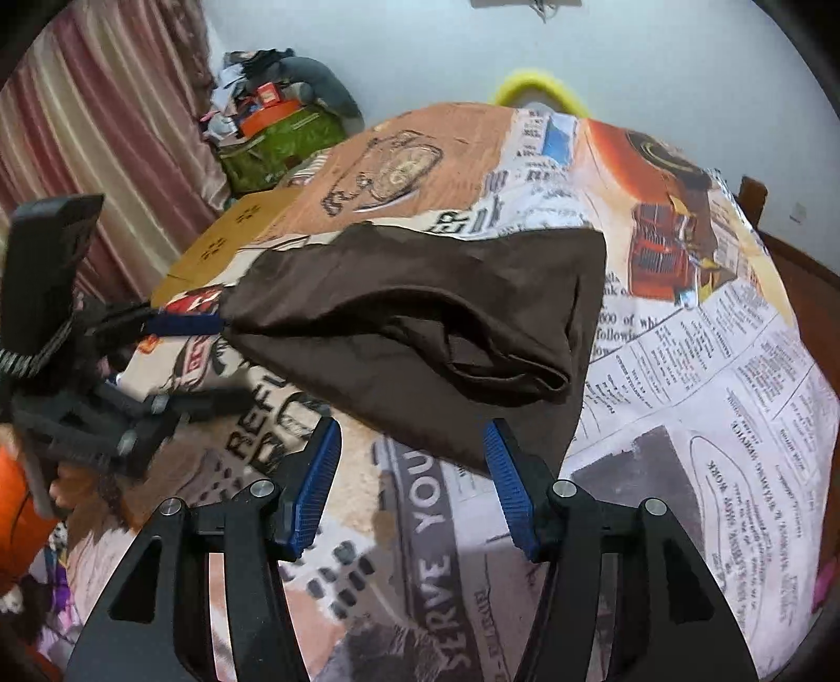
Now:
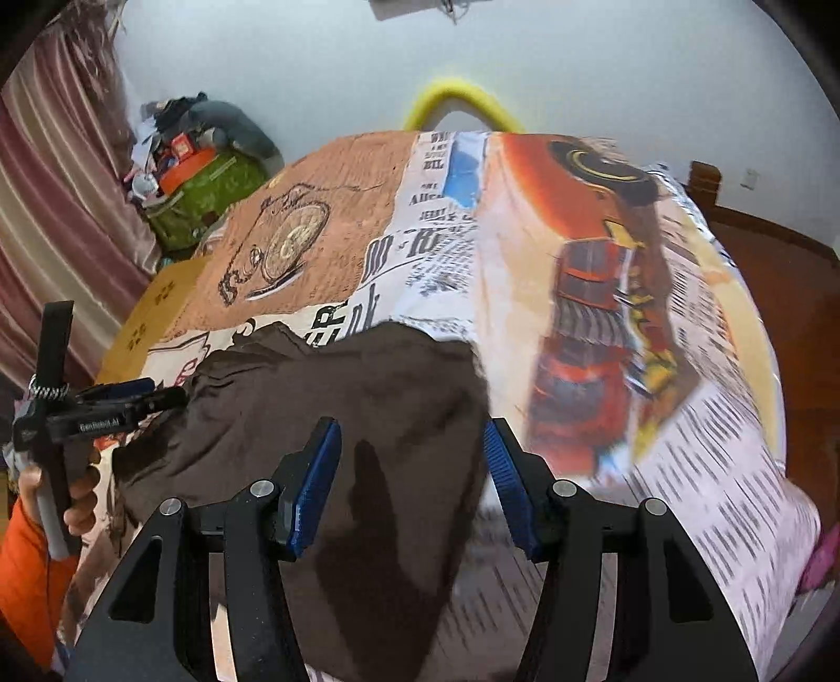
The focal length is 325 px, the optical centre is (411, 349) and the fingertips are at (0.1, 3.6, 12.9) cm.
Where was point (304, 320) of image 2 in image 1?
[426, 220]
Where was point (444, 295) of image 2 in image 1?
[564, 201]
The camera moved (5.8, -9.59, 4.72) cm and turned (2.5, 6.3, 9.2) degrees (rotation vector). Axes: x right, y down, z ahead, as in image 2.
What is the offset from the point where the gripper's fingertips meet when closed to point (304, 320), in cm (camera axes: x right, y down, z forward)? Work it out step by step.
In image 1: (426, 220)
Lens distortion: too large to triangulate
Depth by eye ≈ 28.8 cm
Right of the camera ≈ -9.9 cm
Down from the camera ≈ -2.6 cm
Offset = (right, down, depth) − fingertips = (-9.9, -2.6, 28.8) − (0.1, 3.6, 12.9) = (-10.0, -6.2, 15.9) cm
Is that point where the fingertips would close? no
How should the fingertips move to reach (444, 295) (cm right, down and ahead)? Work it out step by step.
In image 1: (564, 201)
Lens distortion: too large to triangulate
Depth by eye ≈ 19.4 cm
Right of the camera = (x − centre x) × depth / focal length = (444 − 411) × 19.4 / 325 = 2.0 cm
Down from the camera = (y − centre y) × depth / focal length = (295 − 349) × 19.4 / 325 = -3.2 cm
Offset = (right, down, depth) − fingertips = (2.0, -3.2, 19.4) − (0.1, 3.6, 12.9) = (1.9, -6.8, 6.5) cm
Is that point where the fingertips would close? no
